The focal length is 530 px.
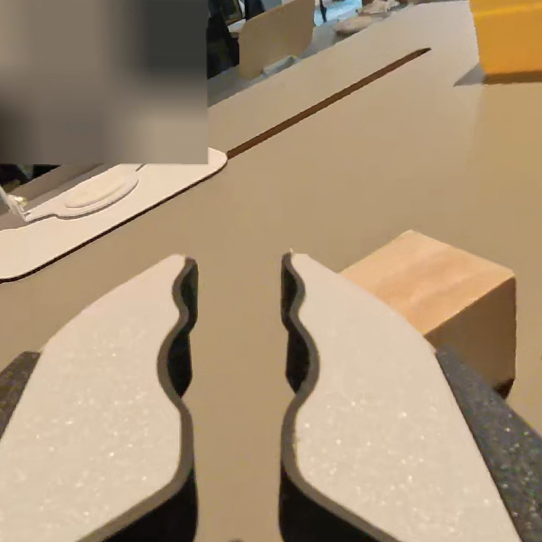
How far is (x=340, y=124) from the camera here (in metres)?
0.483

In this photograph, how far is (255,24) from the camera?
1935mm

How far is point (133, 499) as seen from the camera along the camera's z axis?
66mm

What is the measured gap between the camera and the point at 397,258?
0.209 metres

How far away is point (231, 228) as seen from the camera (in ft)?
1.248

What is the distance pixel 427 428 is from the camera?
81 millimetres

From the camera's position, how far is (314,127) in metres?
0.497

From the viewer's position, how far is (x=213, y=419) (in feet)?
0.764

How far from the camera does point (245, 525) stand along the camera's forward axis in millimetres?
186
